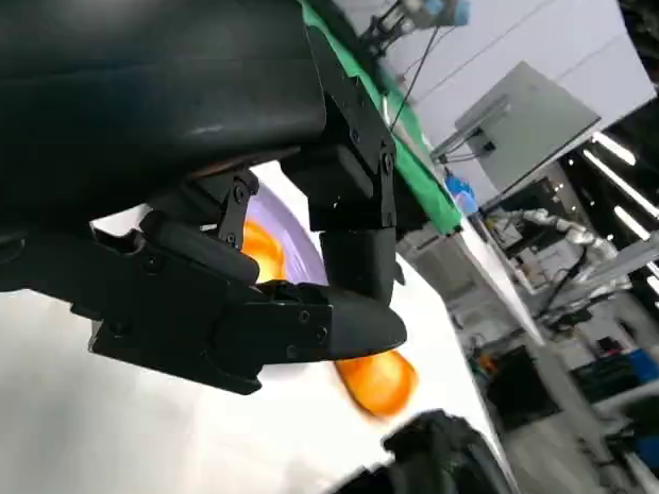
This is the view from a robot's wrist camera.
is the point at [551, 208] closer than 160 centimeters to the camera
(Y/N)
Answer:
N
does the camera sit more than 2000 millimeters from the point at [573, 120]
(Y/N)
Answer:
N
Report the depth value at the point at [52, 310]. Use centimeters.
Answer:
roughly 21.1 centimeters
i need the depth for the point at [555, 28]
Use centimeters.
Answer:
roughly 194.8 centimeters
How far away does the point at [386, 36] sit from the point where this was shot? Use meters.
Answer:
roughly 1.256 meters
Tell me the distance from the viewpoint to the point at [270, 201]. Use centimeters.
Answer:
roughly 43.0 centimeters
